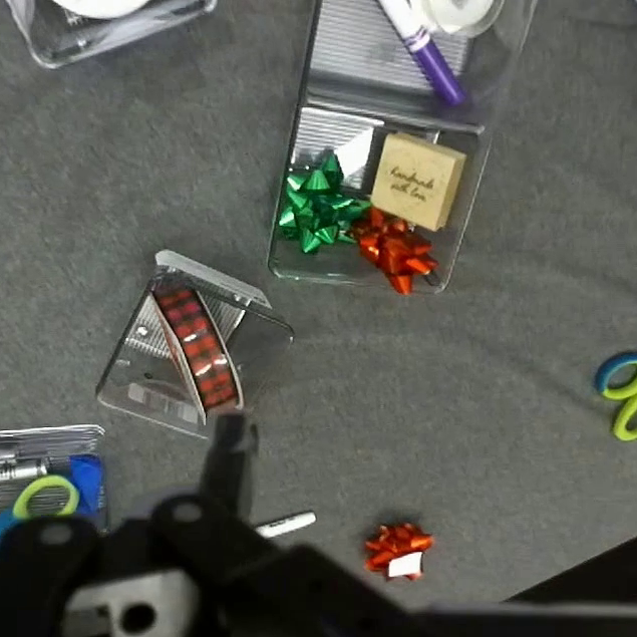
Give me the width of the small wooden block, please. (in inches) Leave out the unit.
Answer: 2.3
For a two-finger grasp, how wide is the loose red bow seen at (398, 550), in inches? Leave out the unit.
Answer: 2.1
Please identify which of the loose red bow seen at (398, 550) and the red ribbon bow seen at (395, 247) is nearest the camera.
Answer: red ribbon bow
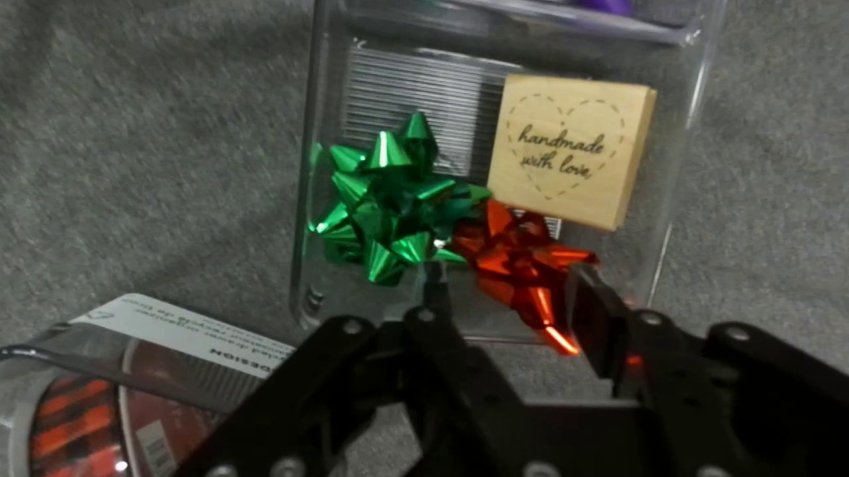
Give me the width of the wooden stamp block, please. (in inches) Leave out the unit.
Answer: 2.1
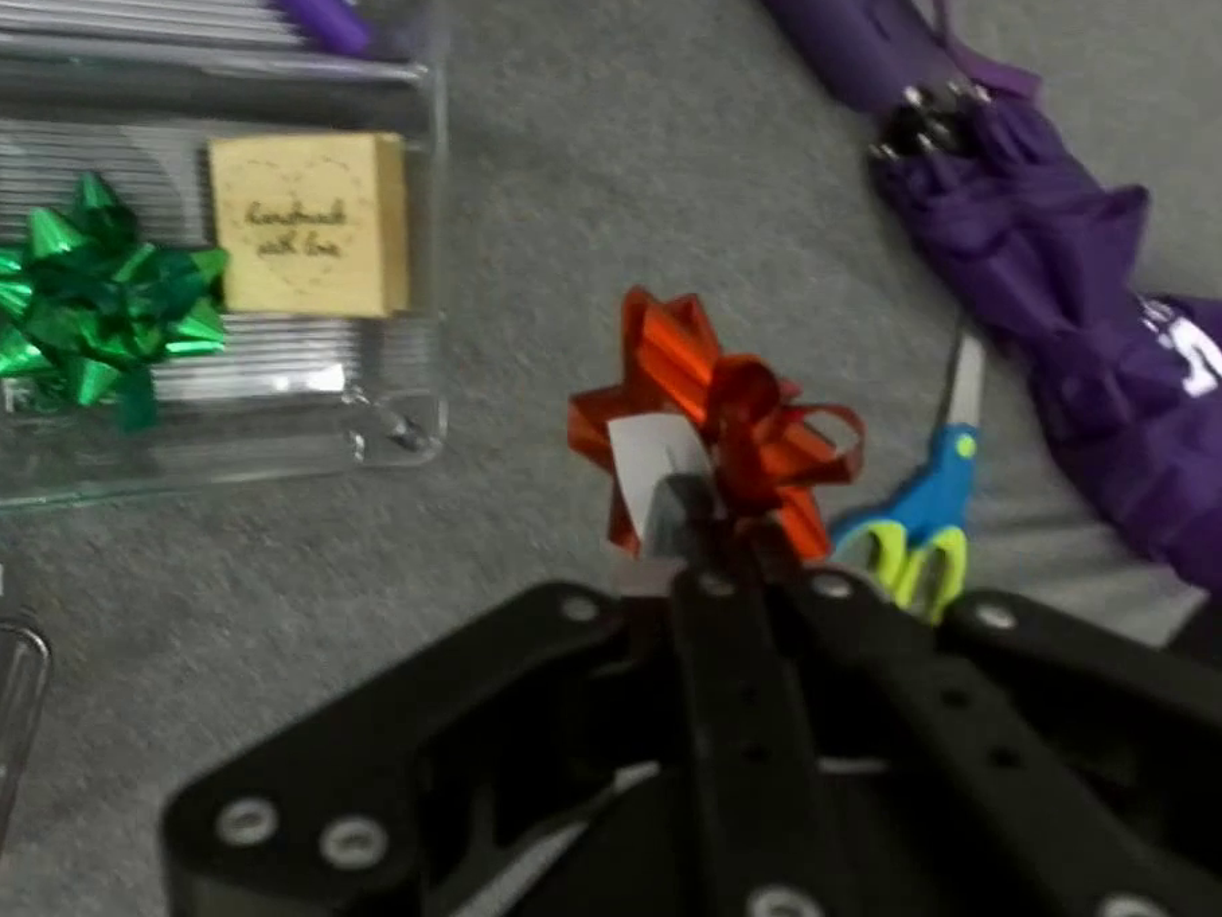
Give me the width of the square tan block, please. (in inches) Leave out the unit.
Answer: 2.2
